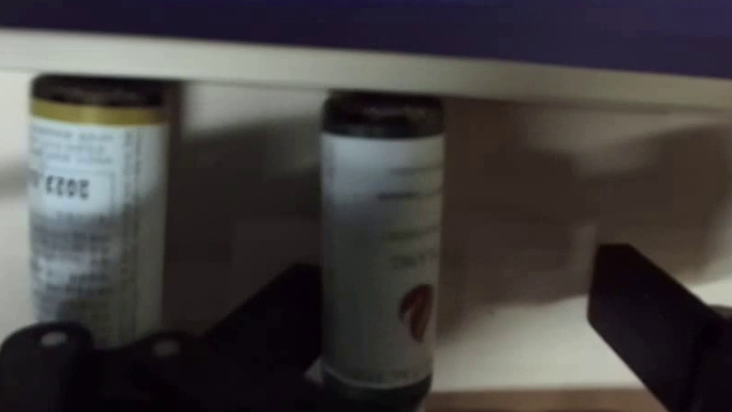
Q1. Ranking point column 217, row 291 and the tray near column 242, row 65 by distance from the camera, which comes out farther?
A1. Point column 217, row 291 is further away.

Q2. Ranking point column 697, row 49 and the bottle near column 380, row 245 by distance from the camera, which comes out farther?
A2. Point column 697, row 49 is further away.

Q3. Ranking point column 183, row 312 and point column 438, row 384 by distance from the camera, which comes out farther?
A3. Point column 438, row 384 is further away.

Q4. Ranking point column 312, row 190 and point column 372, row 132 by distance from the camera, which comes out farther?
A4. Point column 312, row 190 is further away.

Q5. What's the depth of point column 489, row 44 in this frame?
A5. I'd say 157 millimeters.

